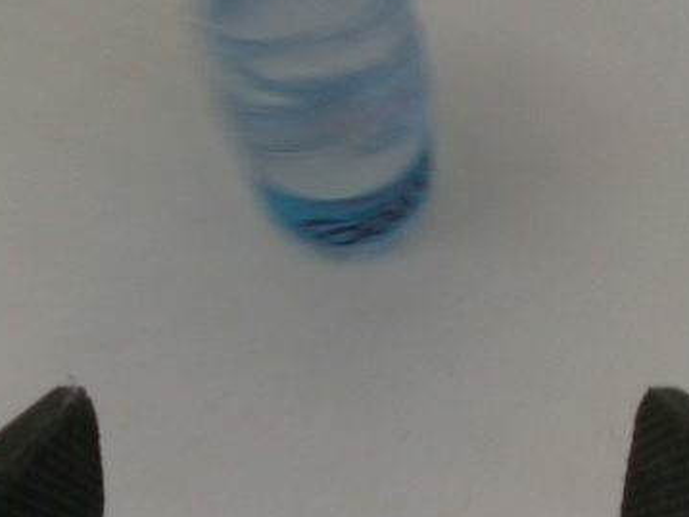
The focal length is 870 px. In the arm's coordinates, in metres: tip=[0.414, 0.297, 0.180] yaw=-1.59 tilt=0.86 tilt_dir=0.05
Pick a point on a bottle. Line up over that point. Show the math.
Bottle: at (325, 89)
Spot straight below the gripper: below the picture
Error right in the picture ~ -0.007 m
Error up in the picture ~ 0.110 m
Picture right, in the arm's axes = (cos(yaw), sin(yaw)) = (cos(-1.59), sin(-1.59)) = (-0.019, -1.000)
Picture up, in the arm's axes = (-sin(yaw), cos(yaw)) = (1.000, -0.019)
Move = error right * picture right + error up * picture up = -0.007 * (-0.019, -1.000) + 0.110 * (1.000, -0.019) = (0.110, 0.005) m
Goal = tip + move = (0.414, 0.297) + (0.110, 0.005) = (0.524, 0.302) m
Length of the move = sqrt(0.110**2 + 0.005**2) = 0.110 m
Lined up before moving (within 0.02 m)? 0.110 >= 0.02, so no
